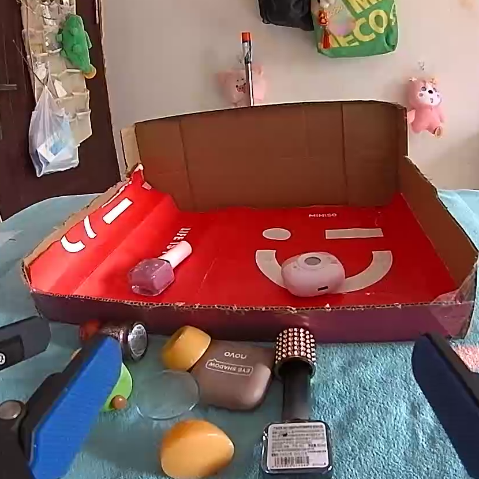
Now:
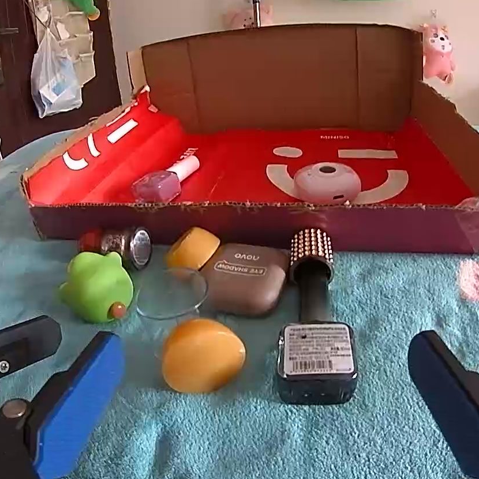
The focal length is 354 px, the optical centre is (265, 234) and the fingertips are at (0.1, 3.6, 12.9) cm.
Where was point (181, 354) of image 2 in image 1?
[177, 451]
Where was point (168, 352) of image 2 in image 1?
[165, 449]
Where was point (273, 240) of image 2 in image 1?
[261, 334]
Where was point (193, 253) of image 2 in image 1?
[185, 351]
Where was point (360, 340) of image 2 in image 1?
[339, 431]
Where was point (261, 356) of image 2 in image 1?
[249, 448]
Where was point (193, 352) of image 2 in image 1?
[187, 450]
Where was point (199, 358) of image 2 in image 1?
[193, 454]
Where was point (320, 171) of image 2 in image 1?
[305, 262]
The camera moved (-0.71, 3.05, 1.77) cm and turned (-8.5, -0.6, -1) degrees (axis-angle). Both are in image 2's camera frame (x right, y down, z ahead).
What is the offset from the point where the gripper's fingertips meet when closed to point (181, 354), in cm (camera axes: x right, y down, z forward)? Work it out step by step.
Match in image 1: (177, 451)
Lens distortion: too large to triangulate
Estimated depth ≈ 13.7 cm
Right of the camera ≈ -3.4 cm
Down from the camera ≈ 4.9 cm
Offset = (right, down, depth) - fingertips = (-3.4, 4.9, 13.7) - (0.1, 3.6, 12.9) = (-3.5, 1.3, 0.8) cm
Between the fingers? maybe
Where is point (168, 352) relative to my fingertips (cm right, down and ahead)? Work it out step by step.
Match in image 1: (165, 449)
Lens distortion: too large to triangulate
Estimated depth ≈ 13.9 cm
Right of the camera ≈ -4.1 cm
Down from the camera ≈ 5.0 cm
Offset = (right, down, depth) - fingertips = (-4.1, 5.0, 13.9) - (0.1, 3.6, 12.9) = (-4.2, 1.4, 1.0) cm
Between the fingers? maybe
